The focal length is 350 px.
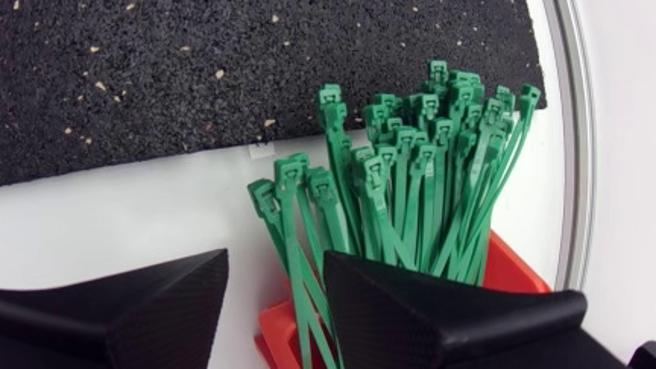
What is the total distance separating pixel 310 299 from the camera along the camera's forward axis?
0.459 feet

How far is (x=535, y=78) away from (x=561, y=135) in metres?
0.112

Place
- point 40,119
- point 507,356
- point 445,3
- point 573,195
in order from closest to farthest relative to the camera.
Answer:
point 507,356 → point 40,119 → point 445,3 → point 573,195

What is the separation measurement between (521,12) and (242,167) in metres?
0.320

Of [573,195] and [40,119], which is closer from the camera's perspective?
[40,119]

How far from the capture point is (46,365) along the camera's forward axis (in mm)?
33

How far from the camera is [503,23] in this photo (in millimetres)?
272

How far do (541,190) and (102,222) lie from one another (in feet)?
1.352

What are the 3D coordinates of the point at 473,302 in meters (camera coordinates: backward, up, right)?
(-0.055, -0.021, 0.026)

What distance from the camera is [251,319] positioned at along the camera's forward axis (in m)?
0.205

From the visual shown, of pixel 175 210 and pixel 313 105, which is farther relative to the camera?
pixel 313 105

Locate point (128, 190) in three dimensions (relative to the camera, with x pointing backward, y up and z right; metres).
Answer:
(-0.161, -0.004, -0.105)

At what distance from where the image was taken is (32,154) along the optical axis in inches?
5.05

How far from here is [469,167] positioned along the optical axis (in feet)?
0.465

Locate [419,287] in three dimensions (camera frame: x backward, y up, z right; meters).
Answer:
(-0.068, -0.021, 0.019)

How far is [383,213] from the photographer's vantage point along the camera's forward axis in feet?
0.432

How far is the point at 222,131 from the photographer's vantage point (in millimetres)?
174

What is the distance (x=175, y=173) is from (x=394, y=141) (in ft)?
0.379

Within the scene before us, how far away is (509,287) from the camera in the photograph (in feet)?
0.558

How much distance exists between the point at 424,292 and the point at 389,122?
89 millimetres

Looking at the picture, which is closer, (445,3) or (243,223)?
(243,223)

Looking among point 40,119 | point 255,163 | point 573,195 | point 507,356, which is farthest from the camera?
point 573,195

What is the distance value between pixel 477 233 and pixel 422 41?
14.2 centimetres
